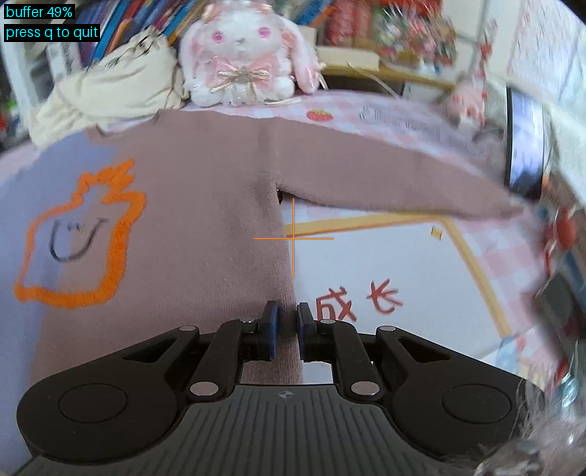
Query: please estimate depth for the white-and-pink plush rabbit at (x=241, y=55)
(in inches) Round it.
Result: 12
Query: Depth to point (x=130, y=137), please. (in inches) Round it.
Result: 12
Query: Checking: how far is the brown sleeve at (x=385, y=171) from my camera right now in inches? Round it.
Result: 11
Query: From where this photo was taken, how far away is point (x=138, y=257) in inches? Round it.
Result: 7
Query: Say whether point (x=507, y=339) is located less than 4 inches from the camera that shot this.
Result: no
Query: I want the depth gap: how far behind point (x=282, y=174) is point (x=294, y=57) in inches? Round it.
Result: 3
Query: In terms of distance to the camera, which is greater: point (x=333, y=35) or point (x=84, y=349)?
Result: point (x=333, y=35)
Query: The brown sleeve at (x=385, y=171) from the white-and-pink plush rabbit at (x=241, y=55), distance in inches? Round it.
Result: 10
